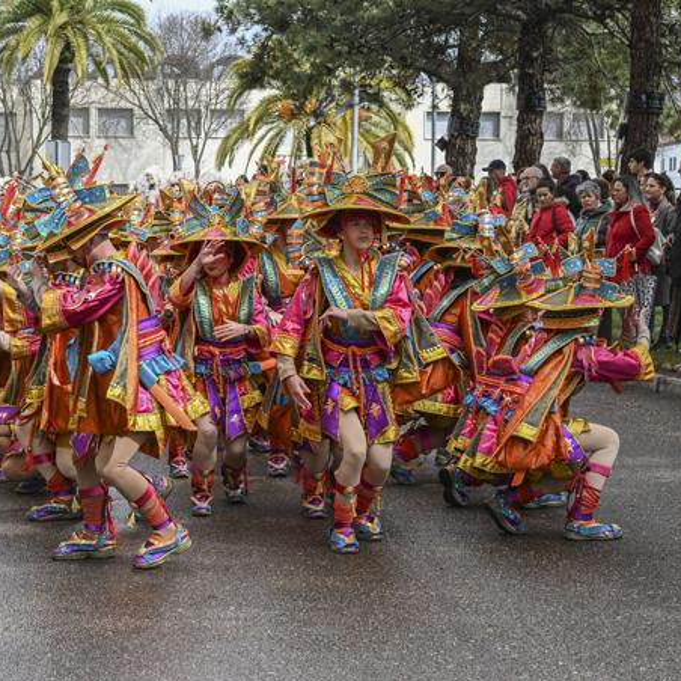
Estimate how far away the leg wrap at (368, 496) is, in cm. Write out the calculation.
Edges: (362, 476), (359, 515)
Physical size ≈ 21.0 cm
Apparent size = √((362 − 359)² + (515 − 476)²) = 39 px
Focal length ≈ 1270 px
Distance from the camera = focal length × physical size ÷ apparent size = 1270 × 21.0 ÷ 39 = 683.8 cm
